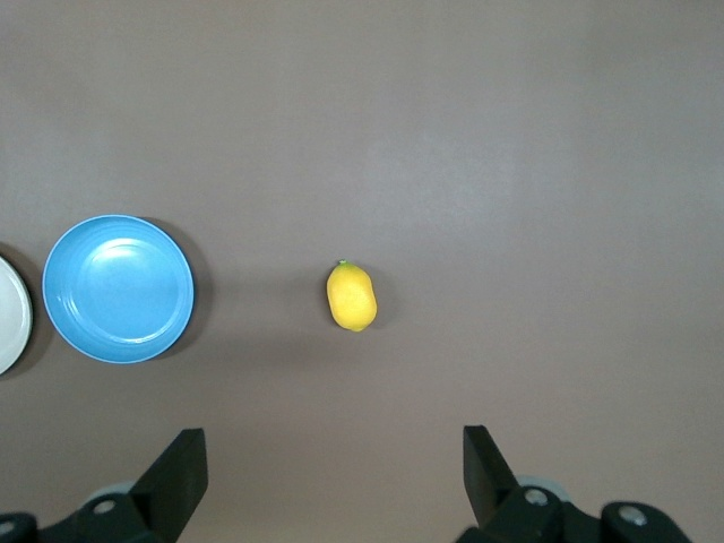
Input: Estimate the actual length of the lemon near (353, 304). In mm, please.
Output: 91 mm
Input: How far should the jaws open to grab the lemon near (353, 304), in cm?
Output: 5.6 cm
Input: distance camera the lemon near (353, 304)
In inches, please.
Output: 21.4 in
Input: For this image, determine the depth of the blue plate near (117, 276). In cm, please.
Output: 59.0 cm
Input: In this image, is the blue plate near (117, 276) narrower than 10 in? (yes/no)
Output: Yes
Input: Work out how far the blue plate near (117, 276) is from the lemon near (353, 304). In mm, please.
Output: 327 mm
